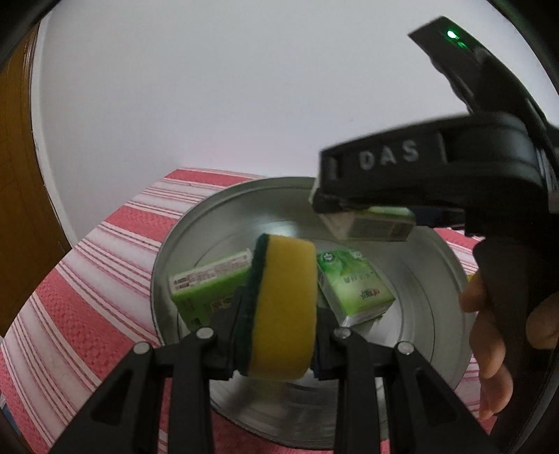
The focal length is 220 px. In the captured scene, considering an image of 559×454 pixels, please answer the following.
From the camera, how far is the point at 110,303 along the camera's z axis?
16.7 centimetres

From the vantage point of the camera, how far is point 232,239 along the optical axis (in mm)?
237

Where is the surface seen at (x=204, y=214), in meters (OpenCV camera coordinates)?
(-0.075, -0.026, 0.215)

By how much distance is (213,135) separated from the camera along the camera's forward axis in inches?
16.45

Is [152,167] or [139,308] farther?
[152,167]

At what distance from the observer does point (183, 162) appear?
0.48 meters

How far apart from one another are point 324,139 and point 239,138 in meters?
0.17

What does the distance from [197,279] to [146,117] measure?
20.59 inches

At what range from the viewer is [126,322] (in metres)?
0.16

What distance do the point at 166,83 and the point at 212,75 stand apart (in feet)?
0.43

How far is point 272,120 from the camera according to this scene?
0.37m

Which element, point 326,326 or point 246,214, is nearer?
point 326,326

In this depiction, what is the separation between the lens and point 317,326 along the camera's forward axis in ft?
0.28

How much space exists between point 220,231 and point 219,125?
295 mm

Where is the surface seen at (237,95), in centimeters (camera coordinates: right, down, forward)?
(-7.7, -28.7, 35.0)

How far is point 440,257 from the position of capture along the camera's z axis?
185 mm

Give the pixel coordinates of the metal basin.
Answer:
(175,244)

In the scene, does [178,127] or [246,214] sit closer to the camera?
[246,214]
